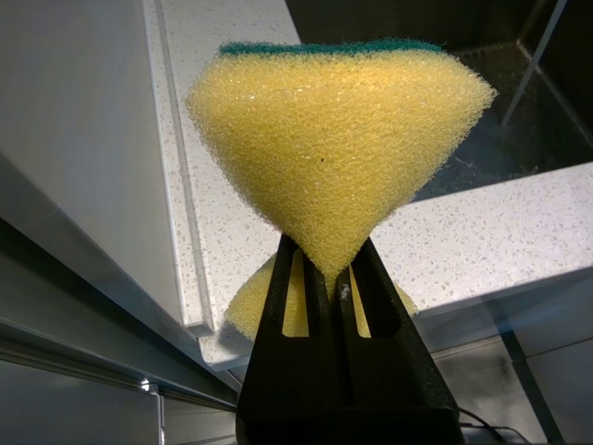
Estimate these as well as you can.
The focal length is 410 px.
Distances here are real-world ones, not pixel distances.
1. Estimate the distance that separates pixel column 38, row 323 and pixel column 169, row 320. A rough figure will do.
A straight line from pixel column 38, row 323 to pixel column 169, row 320 would be 93 mm long.
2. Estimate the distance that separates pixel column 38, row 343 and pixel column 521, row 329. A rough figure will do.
A straight line from pixel column 38, row 343 to pixel column 521, row 329 would be 1120 mm long.
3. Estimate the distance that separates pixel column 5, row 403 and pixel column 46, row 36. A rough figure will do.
A straight line from pixel column 5, row 403 to pixel column 46, row 36 would be 148 mm long.
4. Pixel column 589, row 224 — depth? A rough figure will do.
The distance from the camera to pixel column 589, row 224 is 380 mm.
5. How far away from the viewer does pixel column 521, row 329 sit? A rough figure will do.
Seen from the camera, pixel column 521, row 329 lies at a depth of 1041 mm.
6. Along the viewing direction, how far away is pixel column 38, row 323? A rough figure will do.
The depth at pixel column 38, row 323 is 179 mm.
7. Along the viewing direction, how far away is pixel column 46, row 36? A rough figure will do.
The range from the camera to pixel column 46, row 36 is 157 mm.
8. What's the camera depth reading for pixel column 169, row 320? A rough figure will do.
In this image, the depth of pixel column 169, row 320 is roughly 264 mm.
